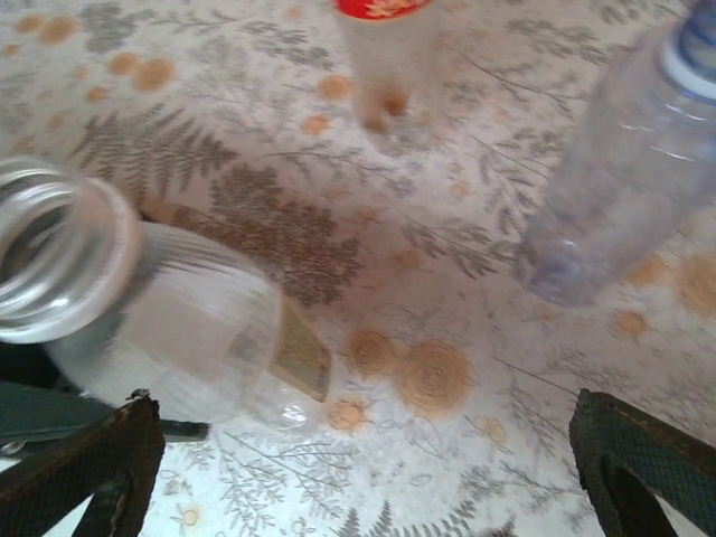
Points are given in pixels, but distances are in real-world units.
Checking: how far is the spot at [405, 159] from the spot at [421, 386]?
16.3 centimeters
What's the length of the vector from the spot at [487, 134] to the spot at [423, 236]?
9.4 centimeters
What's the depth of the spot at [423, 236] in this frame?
29.4 centimeters
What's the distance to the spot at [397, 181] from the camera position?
31.3 centimeters
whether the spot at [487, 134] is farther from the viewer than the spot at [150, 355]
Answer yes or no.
Yes
